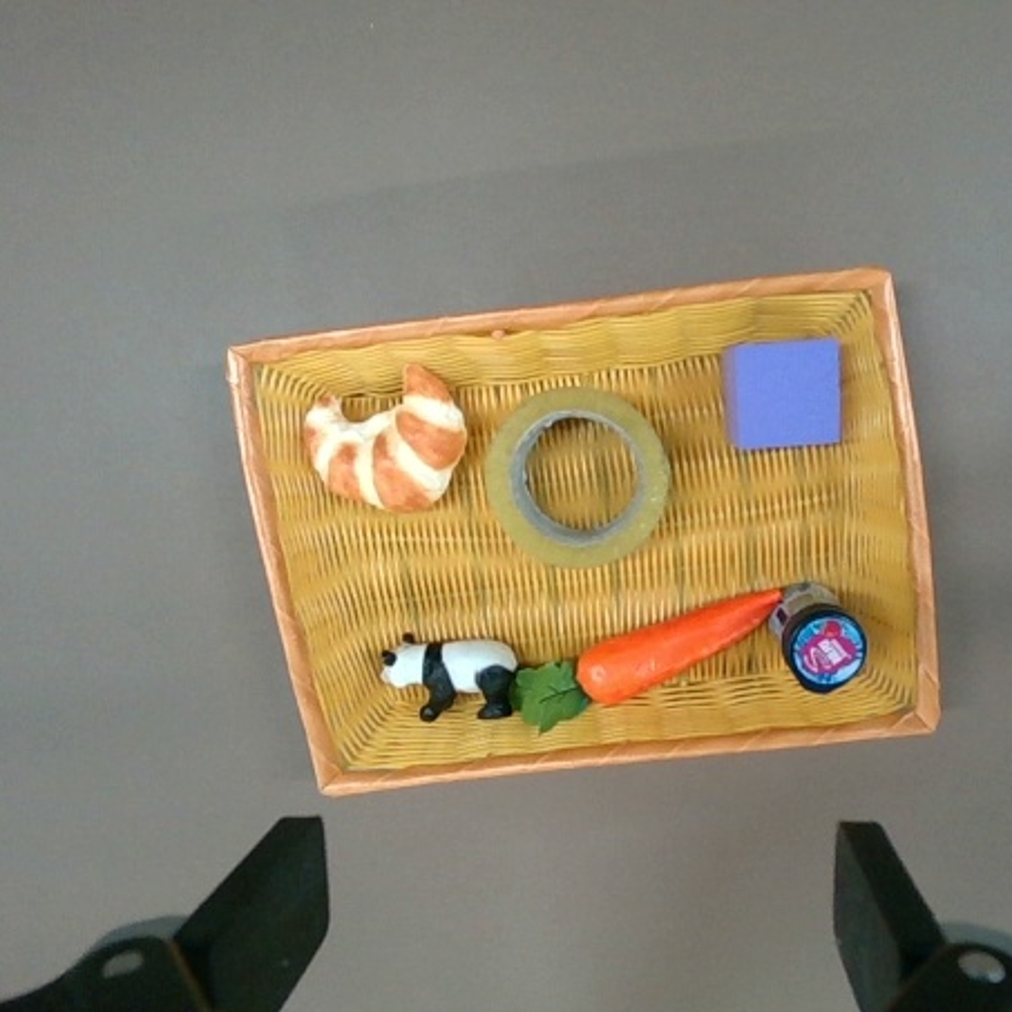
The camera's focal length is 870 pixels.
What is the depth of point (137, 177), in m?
0.555
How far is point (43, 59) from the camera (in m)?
0.546
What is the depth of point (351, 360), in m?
0.529
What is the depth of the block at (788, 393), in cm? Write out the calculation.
Actual size ≈ 6.8 cm
Edges: (724, 397), (840, 390)
Apparent size = √((840 - 724)² + (397 - 390)²) = 116 px
Distance from the camera = focal length · actual size / apparent size = 870 · 6.8 / 116 = 51.0 cm
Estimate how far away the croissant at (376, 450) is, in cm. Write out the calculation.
Actual size ≈ 9.6 cm
Edges: (317, 472), (462, 420)
Apparent size = √((462 - 317)² + (472 - 420)²) = 154 px
Distance from the camera = focal length · actual size / apparent size = 870 · 9.6 / 154 = 54.2 cm
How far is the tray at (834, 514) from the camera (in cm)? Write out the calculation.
Actual size ≈ 39.6 cm
Edges: (268, 576), (922, 495)
Apparent size = √((922 - 268)² + (576 - 495)²) = 659 px
Distance from the camera = focal length · actual size / apparent size = 870 · 39.6 / 659 = 52.3 cm
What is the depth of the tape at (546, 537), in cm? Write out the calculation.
Actual size ≈ 11.1 cm
Edges: (485, 478), (669, 478)
Apparent size = 669 - 485 = 184 px
Distance from the camera = focal length · actual size / apparent size = 870 · 11.1 / 184 = 52.5 cm
